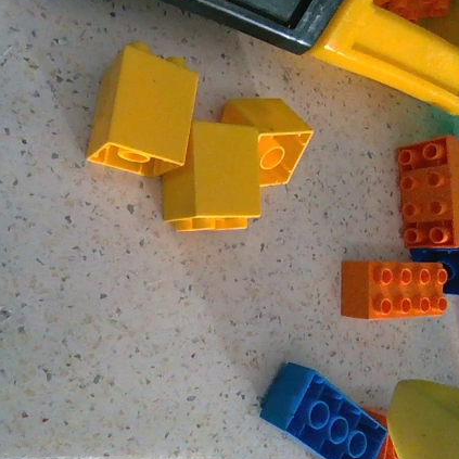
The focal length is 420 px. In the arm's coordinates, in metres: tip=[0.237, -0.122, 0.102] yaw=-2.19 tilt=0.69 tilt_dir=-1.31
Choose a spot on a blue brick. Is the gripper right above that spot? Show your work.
Blue brick: at (304, 405)
Where the gripper would land: (76, 335)
Error right in the image ~ 0.105 m
Error up in the image ~ -0.038 m
Image right, in the arm's axes = (cos(yaw), sin(yaw)) = (cos(-2.19), sin(-2.19)) = (-0.580, -0.814)
Image up, in the arm's axes = (-sin(yaw), cos(yaw)) = (0.814, -0.580)
Move = error right * image right + error up * image up = 0.105 * (-0.580, -0.814) + (-0.038) * (0.814, -0.580) = (-0.092, -0.063) m
Target = tip + move = (0.237, -0.122) + (-0.092, -0.063) = (0.145, -0.185) m
Distance to move = sqrt((-0.092)**2 + (-0.063)**2) = 0.112 m
Lined up (within 0.02 m)? 0.112 >= 0.02, so no
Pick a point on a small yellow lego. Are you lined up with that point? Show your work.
Small yellow lego: at (144, 109)
Where the gripper would land: (76, 335)
Error right in the image ~ 0.016 m
Error up in the image ~ 0.088 m
Image right, in the arm's axes = (cos(yaw), sin(yaw)) = (cos(-2.19), sin(-2.19)) = (-0.580, -0.814)
Image up, in the arm's axes = (-sin(yaw), cos(yaw)) = (0.814, -0.580)
Move = error right * image right + error up * image up = 0.016 * (-0.580, -0.814) + 0.088 * (0.814, -0.580) = (0.062, -0.064) m
Target = tip + move = (0.237, -0.122) + (0.062, -0.064) = (0.299, -0.186) m
Distance to move = sqrt(0.062**2 + (-0.064)**2) = 0.089 m
Lined up (within 0.02 m)? 0.089 >= 0.02, so no
